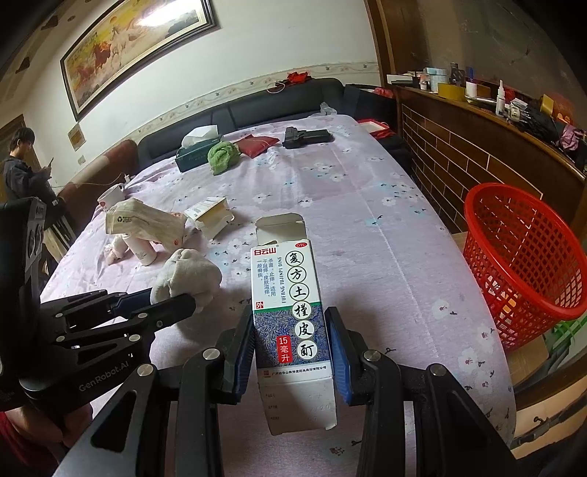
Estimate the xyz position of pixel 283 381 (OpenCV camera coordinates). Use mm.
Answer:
(-3, 57, 89)

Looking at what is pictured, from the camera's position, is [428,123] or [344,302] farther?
[428,123]

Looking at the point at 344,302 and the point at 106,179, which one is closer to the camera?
the point at 344,302

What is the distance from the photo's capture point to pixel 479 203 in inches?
7.72

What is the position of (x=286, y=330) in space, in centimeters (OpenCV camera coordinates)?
(-0.1, 3.6, 10.1)

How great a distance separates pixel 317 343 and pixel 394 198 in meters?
0.24

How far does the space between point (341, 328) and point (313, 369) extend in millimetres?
22

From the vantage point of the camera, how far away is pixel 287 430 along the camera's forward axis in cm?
8.3

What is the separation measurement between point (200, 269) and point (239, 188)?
253 millimetres

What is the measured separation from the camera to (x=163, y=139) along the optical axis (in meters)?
1.48

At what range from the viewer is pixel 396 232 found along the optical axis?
0.734 ft

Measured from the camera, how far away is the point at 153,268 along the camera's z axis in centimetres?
27.7

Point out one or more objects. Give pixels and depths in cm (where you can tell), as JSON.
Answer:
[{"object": "floral-clothed table", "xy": [367, 206], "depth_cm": 26.7}, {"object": "basket", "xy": [528, 264]}]

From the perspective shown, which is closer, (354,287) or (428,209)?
(354,287)

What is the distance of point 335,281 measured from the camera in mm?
202

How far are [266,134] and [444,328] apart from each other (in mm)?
638

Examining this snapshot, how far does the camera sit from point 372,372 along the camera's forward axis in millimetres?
69

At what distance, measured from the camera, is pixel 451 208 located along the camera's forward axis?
66.2 cm
